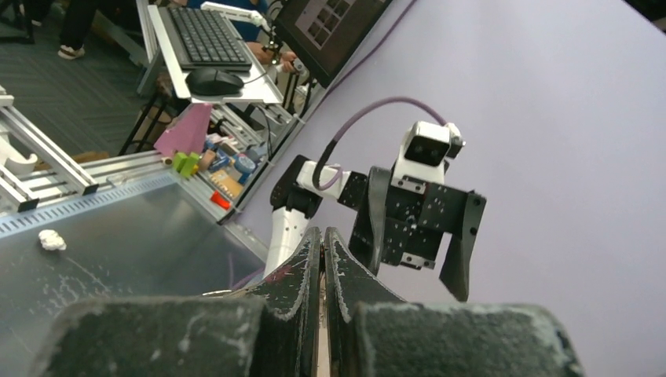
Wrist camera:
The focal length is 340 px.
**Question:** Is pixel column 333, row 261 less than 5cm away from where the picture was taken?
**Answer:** no

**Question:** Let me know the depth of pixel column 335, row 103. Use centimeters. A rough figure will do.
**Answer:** I'd estimate 80cm.

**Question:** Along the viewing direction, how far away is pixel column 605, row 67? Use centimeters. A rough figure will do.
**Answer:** Approximately 64cm.

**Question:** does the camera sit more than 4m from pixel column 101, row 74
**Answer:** no

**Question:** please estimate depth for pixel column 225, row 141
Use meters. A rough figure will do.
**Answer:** It's roughly 1.24m from the lens.

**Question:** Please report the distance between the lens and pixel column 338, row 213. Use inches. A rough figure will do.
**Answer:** The camera is 34in from pixel column 338, row 213.

